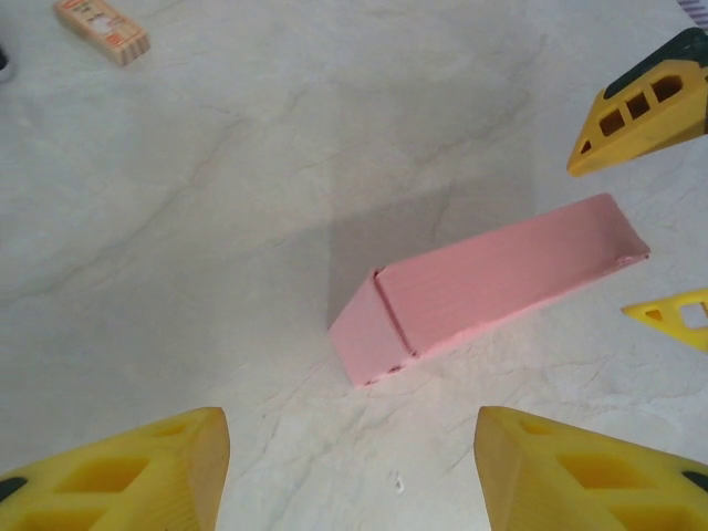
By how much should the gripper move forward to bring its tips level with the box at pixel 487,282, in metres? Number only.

0.106

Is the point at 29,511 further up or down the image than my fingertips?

down

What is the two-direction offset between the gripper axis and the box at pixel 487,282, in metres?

right 0.063, down 0.021

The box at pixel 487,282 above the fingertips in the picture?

yes

